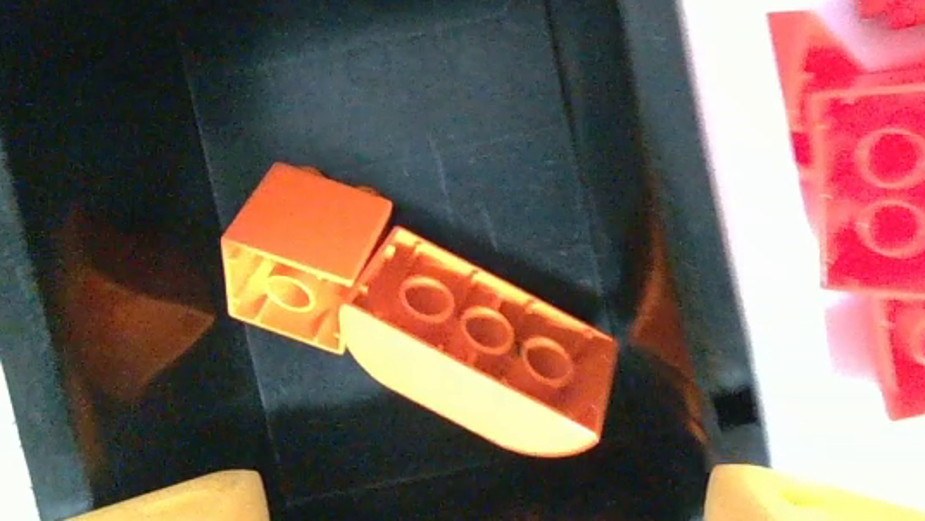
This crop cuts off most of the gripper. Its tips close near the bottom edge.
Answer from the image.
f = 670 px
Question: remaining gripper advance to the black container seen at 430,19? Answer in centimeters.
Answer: About 11.6 cm along the axis.

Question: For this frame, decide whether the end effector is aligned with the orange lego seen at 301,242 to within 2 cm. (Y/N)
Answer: N.

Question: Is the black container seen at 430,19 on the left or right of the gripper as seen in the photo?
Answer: Easy: left.

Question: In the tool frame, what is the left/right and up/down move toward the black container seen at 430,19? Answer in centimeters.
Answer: Shift 1.4 cm left and 5.0 cm up.

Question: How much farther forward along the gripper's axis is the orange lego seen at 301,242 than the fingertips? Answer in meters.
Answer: Around 0.072 m forward.

